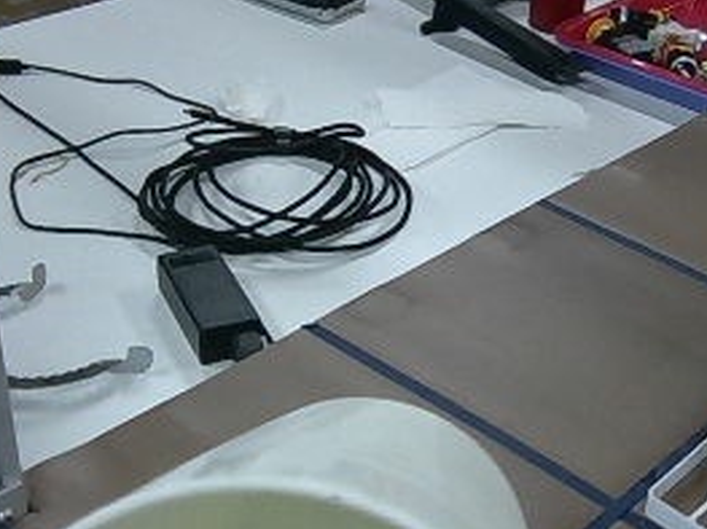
[request] what is distance between point (471, 4) and point (235, 216)
I need it in metres. Round it. Answer in JSON.
[reply] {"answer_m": 0.47}
[request] the depth at point (630, 100), in metres? Round it. Answer in JSON.
[reply] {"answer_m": 1.26}
[request] Please estimate how far point (538, 490) lies from point (98, 302). I need it in metres. Round it. Answer in JSON.
[reply] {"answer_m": 0.41}
[request] I'd like the distance from the camera to point (98, 302). I need it in metres. Round it. Answer in JSON.
[reply] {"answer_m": 0.94}
